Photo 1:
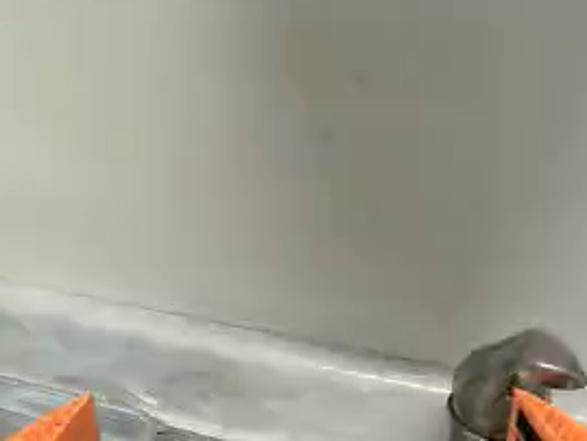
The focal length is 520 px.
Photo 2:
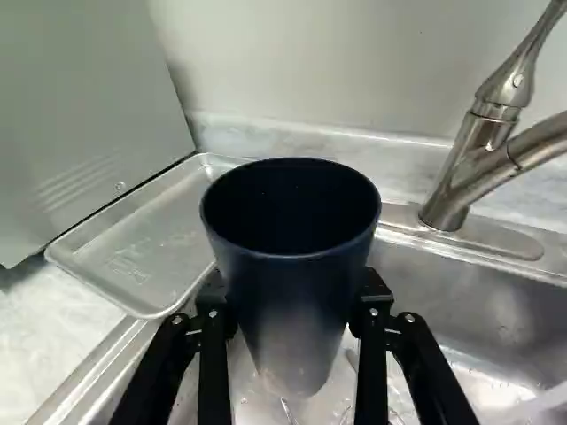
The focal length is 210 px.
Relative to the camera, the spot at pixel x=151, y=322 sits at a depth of 0.222 m.
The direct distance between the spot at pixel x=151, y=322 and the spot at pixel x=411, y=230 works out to 0.341 m.
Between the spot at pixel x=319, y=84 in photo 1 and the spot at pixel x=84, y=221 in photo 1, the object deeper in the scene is the spot at pixel x=84, y=221 in photo 1.
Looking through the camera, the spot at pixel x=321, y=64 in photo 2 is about 0.328 m away.
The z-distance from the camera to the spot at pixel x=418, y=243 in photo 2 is 0.286 m.
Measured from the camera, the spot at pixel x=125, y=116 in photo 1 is 0.380 m away.
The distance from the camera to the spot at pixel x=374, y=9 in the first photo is 0.302 m.
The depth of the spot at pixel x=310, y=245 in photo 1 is 0.376 m.
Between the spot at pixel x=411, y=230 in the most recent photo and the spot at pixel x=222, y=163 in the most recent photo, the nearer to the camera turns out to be the spot at pixel x=411, y=230 in the most recent photo.
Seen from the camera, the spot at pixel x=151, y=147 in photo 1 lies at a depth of 0.383 m.
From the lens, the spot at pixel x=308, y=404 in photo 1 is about 0.404 m away.
